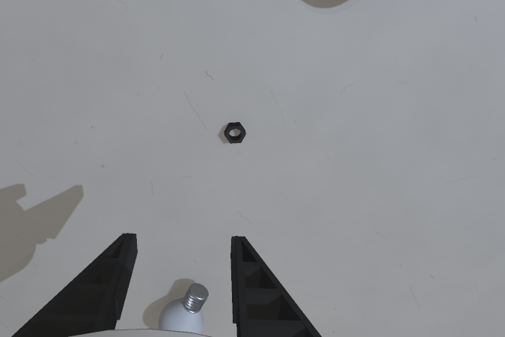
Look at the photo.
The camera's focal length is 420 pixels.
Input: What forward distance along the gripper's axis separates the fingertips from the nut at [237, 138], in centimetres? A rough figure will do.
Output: Only counting the approach direction, the nut at [237, 138] is forward of the fingertip plane by 14 cm.
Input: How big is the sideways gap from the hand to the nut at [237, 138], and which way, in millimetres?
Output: The left/right displacement of the nut at [237, 138] relative to the tool tip is 25 mm to the right.
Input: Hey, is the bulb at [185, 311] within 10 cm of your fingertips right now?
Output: nope
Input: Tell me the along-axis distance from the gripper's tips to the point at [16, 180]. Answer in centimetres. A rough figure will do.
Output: Along where the gripper points, the separation between its tips and the point at [16, 180] is 14 cm.
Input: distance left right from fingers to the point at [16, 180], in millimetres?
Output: The left/right displacement of the point at [16, 180] relative to the tool tip is 134 mm to the left.
